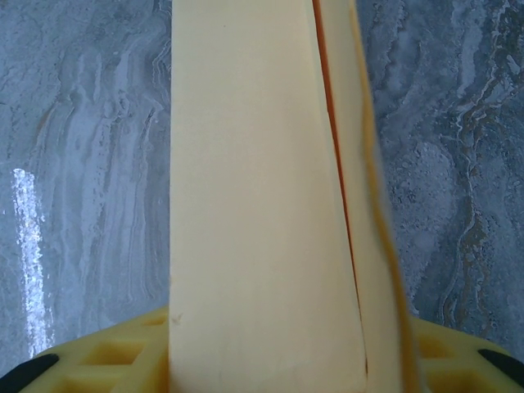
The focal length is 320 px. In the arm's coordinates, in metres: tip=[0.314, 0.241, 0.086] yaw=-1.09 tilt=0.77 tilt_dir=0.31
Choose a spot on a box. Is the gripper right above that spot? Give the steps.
Box: pixel (262, 205)
Where the gripper would land: (266, 317)
Gap right in the image ≈ -0.005 m
Gap up in the image ≈ 0.024 m
Image right, in the arm's axes = (cos(yaw), sin(yaw)) = (cos(-1.09), sin(-1.09)) = (0.462, -0.887)
Image up, in the arm's axes = (-sin(yaw), cos(yaw)) = (0.887, 0.462)
Move = gap right * image right + gap up * image up = -0.005 * (0.462, -0.887) + 0.024 * (0.887, 0.462) = (0.019, 0.016) m
New position = tip + move = (0.314, 0.241) + (0.019, 0.016) = (0.333, 0.257) m
Distance to move = sqrt(0.019^2 + 0.016^2) = 0.025 m
Lined up (within 0.02 m)? 0.025 >= 0.02, so no
